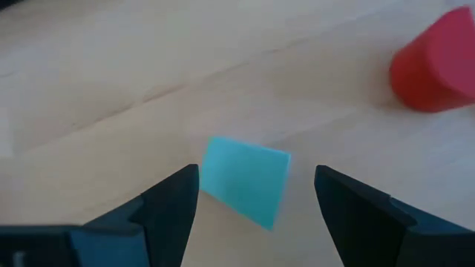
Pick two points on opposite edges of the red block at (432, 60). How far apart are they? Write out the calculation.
Actual span ≈ 3.5 cm
Edges: (432, 24), (432, 112)
Apparent span = 112 − 24 = 88 px
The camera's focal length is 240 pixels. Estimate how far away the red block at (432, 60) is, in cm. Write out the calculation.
Depth = focal length × actual span / apparent span = 240 × 3.5 / 88 = 9.5 cm
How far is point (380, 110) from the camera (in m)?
0.10
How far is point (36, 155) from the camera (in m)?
0.13
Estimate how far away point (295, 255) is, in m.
0.10
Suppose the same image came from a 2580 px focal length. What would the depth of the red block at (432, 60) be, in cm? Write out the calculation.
Depth = focal length × actual span / apparent span = 2580 × 3.5 / 88 = 102.6 cm
